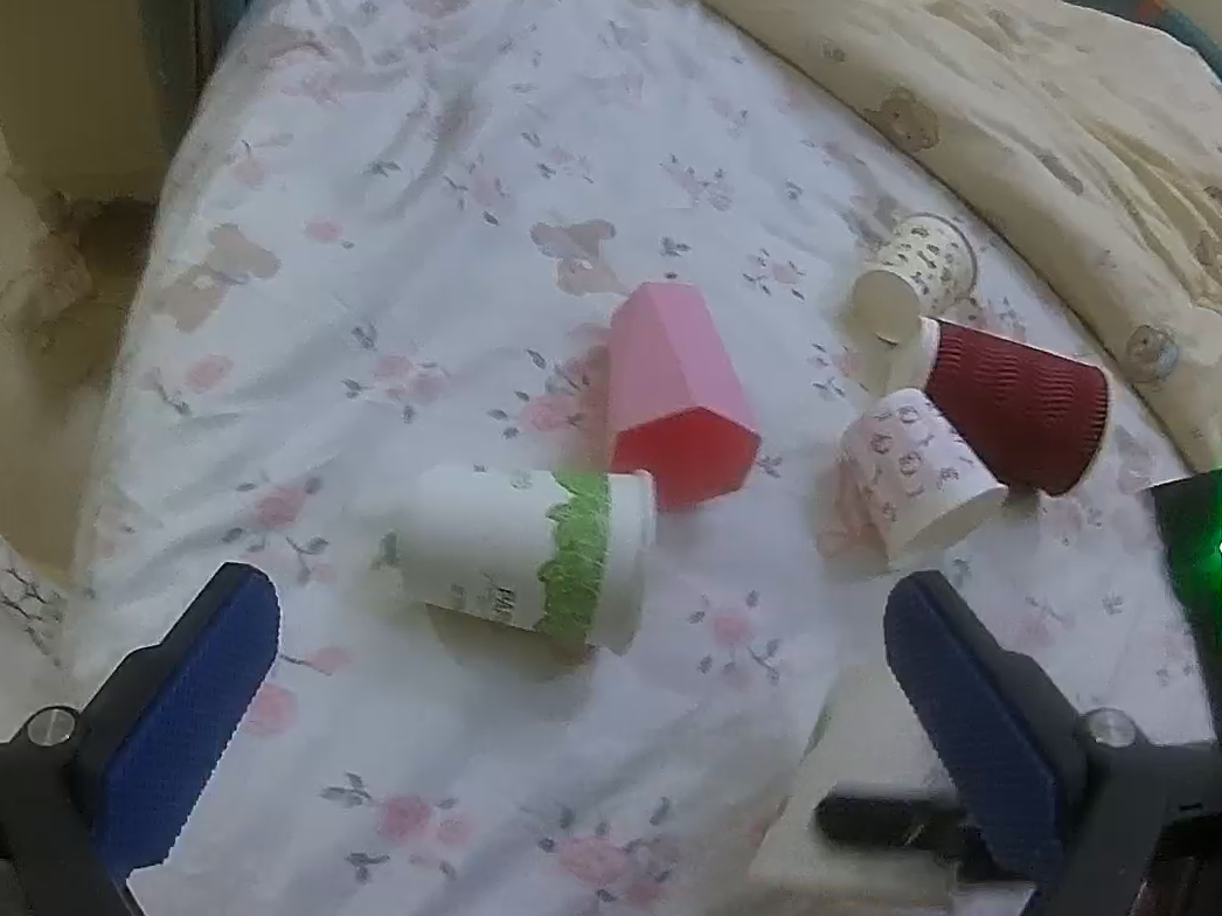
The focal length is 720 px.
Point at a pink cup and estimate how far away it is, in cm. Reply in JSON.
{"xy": [675, 395], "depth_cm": 28.6}
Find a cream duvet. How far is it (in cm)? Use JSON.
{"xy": [984, 1], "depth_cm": 76.4}
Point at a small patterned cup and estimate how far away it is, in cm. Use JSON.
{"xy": [916, 272], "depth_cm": 40.3}
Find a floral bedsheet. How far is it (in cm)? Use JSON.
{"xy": [460, 144], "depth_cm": 42.5}
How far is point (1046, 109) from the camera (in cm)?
58.5
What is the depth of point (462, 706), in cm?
24.4
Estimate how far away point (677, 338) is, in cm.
31.4
